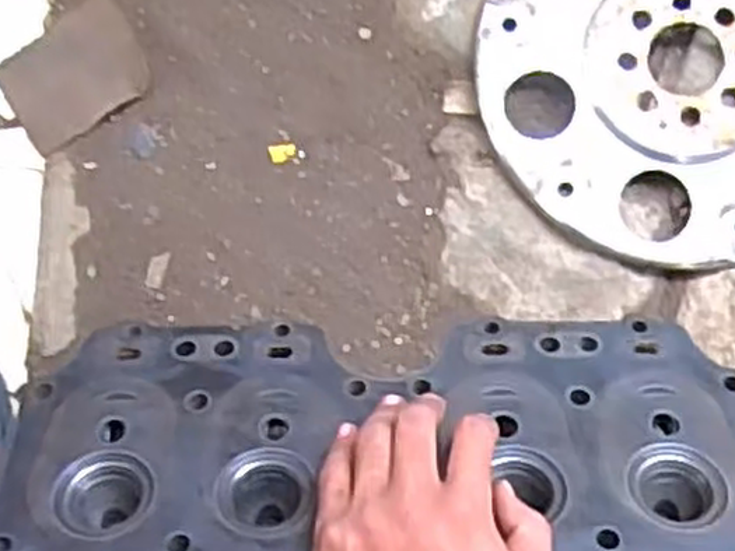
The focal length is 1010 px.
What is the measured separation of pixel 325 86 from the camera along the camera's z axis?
689 millimetres

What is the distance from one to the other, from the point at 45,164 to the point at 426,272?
10.55 inches

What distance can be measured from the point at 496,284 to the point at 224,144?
0.206 metres

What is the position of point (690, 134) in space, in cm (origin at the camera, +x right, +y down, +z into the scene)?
(21.0, -9.1, 65.4)

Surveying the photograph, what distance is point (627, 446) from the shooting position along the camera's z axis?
21.10 inches

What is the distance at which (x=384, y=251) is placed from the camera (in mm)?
676

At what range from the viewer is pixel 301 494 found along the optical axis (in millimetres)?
525

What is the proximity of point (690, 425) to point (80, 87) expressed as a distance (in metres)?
0.449

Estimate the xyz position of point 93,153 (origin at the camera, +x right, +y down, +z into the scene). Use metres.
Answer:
(-0.185, -0.083, 0.682)

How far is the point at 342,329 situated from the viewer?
26.61 inches

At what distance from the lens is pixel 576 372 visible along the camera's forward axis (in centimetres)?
57.3

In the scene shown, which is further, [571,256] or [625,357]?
[571,256]

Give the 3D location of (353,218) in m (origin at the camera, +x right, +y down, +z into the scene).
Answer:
(-0.009, -0.038, 0.679)

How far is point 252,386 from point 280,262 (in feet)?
0.437

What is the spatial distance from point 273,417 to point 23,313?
224 mm

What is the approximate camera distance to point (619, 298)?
660 mm

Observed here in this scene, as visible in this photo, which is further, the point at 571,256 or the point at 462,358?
the point at 571,256

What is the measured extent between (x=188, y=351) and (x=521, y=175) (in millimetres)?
241

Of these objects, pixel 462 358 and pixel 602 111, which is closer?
pixel 462 358

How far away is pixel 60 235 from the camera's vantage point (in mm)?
679

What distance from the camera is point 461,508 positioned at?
18.09 inches
